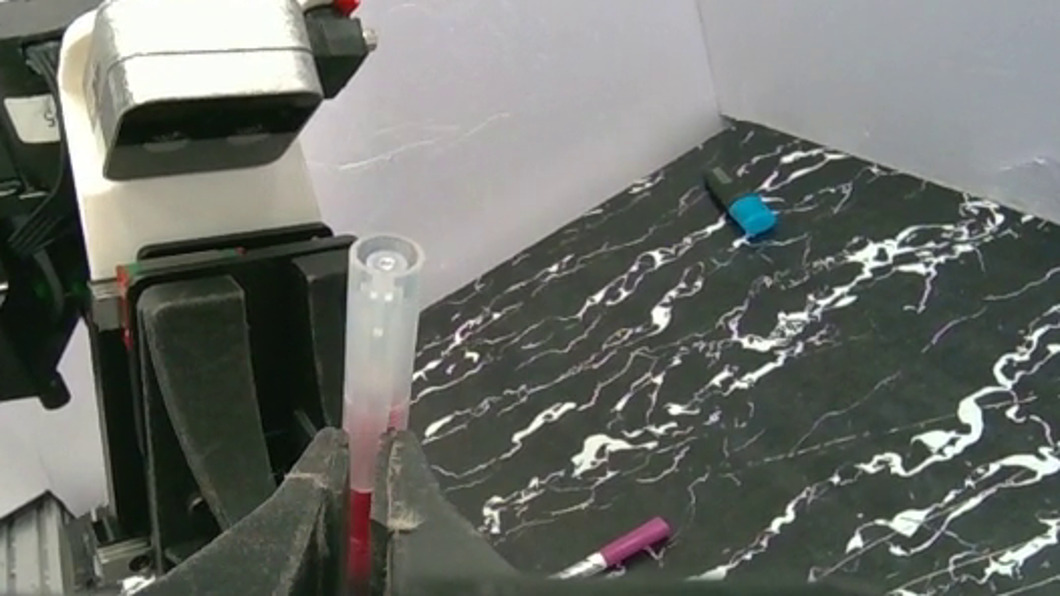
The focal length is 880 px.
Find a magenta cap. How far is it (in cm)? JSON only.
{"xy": [653, 534], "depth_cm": 50.8}
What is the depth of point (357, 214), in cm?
77.5
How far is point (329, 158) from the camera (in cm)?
74.2
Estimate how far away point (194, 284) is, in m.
0.195
